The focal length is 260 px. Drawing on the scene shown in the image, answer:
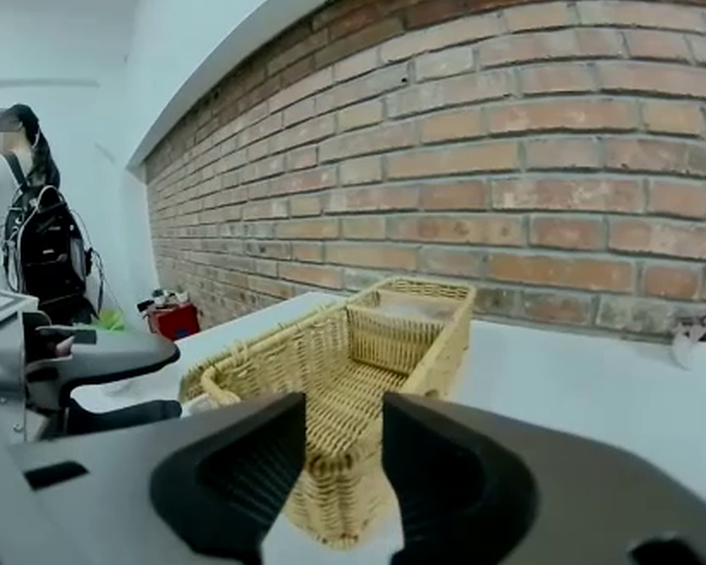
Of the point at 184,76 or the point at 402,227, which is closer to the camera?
the point at 402,227

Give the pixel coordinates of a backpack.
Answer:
[26, 234]

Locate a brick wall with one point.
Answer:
(620,157)

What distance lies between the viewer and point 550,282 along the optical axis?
344 millimetres

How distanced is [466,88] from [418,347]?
1.323ft

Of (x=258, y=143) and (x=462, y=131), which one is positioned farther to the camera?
(x=258, y=143)

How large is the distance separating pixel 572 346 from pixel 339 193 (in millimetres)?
500

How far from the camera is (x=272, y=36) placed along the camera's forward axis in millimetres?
494

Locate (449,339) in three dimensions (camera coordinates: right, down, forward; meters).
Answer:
(0.081, 0.048, 0.211)

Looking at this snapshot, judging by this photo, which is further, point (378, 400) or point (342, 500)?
point (378, 400)

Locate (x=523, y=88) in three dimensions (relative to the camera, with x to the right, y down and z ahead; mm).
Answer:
(259, -286, 291)

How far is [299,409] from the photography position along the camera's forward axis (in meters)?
0.106

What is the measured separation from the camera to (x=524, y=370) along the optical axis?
0.286 metres

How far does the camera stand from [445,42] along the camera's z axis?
0.327 metres

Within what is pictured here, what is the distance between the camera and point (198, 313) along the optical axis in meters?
1.195

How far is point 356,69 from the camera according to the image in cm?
43.3

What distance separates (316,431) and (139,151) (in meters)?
1.739

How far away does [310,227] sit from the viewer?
23.80 inches

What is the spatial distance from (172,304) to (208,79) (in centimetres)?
104.0

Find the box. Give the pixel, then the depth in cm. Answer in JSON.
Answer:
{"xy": [346, 363], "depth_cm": 29.7}
